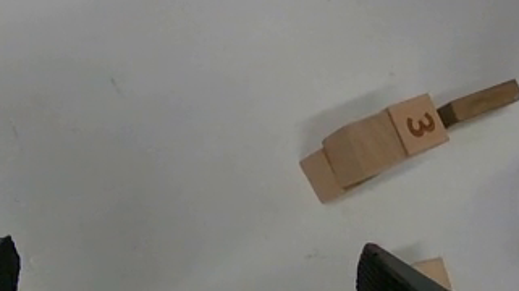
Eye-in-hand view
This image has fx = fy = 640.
Quick check: is the plain block seen at column 416, row 122 left or right of the hand in the frame?
[A] left
[B] right
Answer: B
If we drive the gripper forward 11 cm, do the fingertips go past the point where they'd be even with the plain block seen at column 416, row 122?
[A] No
[B] Yes
Answer: A
